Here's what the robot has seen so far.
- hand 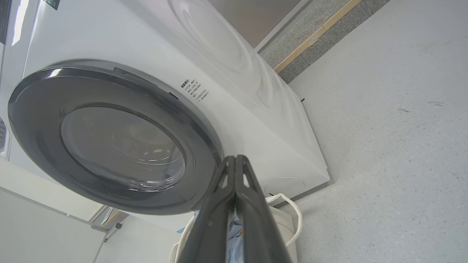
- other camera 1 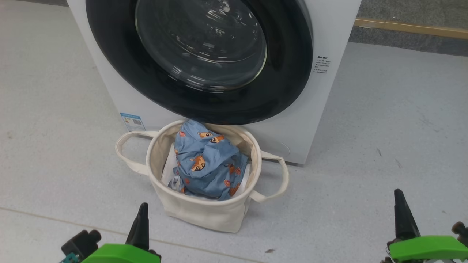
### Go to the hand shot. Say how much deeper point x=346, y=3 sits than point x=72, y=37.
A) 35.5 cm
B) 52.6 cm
B

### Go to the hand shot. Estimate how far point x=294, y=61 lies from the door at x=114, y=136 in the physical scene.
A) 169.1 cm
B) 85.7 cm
B

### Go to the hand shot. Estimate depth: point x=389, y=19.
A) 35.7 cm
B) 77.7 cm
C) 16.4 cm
B

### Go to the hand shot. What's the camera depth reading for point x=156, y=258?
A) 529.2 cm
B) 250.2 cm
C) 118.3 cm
C

